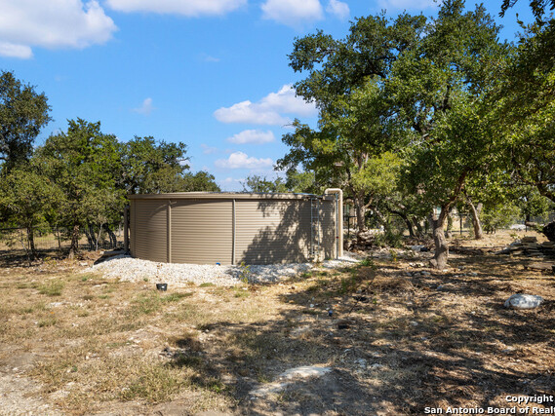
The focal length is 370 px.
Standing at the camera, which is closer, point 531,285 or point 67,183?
point 531,285

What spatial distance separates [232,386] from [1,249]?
98.6 feet

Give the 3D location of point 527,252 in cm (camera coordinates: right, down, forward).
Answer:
(1307, 235, 1939)

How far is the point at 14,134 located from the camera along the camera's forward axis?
26.2m

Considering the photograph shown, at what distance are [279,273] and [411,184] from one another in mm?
6428

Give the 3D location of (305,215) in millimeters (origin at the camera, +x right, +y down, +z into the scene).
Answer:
(1316, 368, 17120)

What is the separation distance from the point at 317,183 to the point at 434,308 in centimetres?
1880

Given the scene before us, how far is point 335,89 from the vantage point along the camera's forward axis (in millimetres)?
25686

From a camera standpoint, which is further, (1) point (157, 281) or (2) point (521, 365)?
(1) point (157, 281)

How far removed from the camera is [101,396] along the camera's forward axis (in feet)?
17.2

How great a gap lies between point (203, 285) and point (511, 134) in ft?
39.6

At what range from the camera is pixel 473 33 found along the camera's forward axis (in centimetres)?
2147

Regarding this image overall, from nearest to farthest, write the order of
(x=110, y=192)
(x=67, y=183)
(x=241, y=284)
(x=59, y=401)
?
(x=59, y=401) < (x=241, y=284) < (x=67, y=183) < (x=110, y=192)

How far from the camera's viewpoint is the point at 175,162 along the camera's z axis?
38.6 metres

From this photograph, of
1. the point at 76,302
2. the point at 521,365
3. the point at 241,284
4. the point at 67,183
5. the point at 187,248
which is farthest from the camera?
the point at 67,183

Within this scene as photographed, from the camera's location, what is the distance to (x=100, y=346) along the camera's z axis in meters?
7.19

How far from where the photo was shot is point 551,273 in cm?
1372

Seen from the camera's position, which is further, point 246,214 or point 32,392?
point 246,214

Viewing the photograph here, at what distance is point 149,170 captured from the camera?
28733mm

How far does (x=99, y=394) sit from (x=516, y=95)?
1187 centimetres

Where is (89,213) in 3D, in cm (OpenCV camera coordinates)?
(-999, 31, 1923)

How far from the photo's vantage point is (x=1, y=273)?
54.7ft

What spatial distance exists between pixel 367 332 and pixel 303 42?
23346mm
